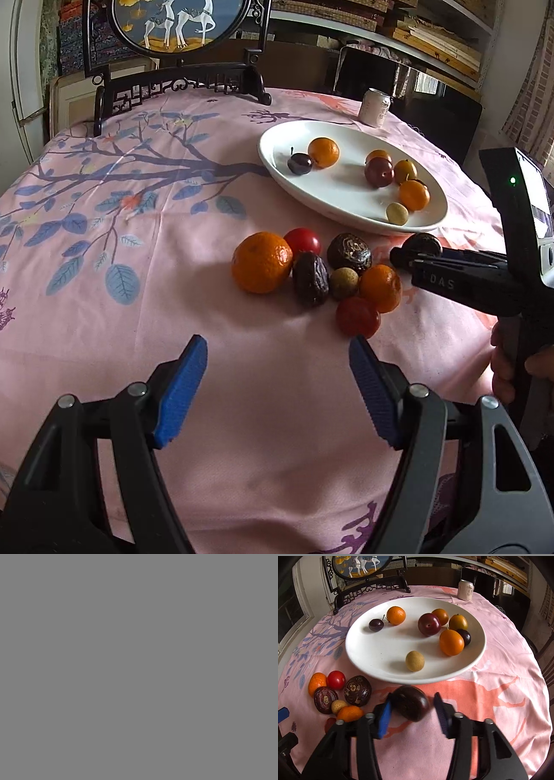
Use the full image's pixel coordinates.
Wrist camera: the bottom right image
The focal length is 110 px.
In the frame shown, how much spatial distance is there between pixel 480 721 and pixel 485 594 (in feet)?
3.994

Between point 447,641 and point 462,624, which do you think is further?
point 462,624

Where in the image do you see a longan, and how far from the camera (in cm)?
(415,661), 12.9 cm

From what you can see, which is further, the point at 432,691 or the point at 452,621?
the point at 452,621

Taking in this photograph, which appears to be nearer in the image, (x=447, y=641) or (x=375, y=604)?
(x=447, y=641)

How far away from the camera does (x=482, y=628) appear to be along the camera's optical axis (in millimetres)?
153

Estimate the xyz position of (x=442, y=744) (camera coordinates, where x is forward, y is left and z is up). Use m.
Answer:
(0.092, -0.031, -0.083)

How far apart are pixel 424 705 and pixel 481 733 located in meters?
0.058

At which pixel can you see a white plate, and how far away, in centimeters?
(360,652), 15.4 centimeters

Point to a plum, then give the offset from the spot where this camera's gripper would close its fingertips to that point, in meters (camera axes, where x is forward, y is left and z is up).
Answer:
(429, 624), offset (0.029, -0.022, 0.107)

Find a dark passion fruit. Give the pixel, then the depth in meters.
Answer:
[410, 702], 0.092 meters

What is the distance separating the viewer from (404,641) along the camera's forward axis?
17.9 cm

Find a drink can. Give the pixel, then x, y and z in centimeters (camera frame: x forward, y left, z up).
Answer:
(466, 590), at (30.0, -20.4, 30.9)

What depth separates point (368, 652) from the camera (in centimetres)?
16.3

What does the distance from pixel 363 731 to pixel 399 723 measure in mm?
59

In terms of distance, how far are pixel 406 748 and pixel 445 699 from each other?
7.5 centimetres

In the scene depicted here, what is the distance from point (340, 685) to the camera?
4.93 inches

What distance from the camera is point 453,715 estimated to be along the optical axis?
0.253ft

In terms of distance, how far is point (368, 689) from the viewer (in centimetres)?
12.1

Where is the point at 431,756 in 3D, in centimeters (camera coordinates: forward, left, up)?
(8.4, -1.8, -9.6)

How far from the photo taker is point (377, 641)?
0.182m

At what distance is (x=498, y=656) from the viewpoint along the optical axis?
0.153 meters
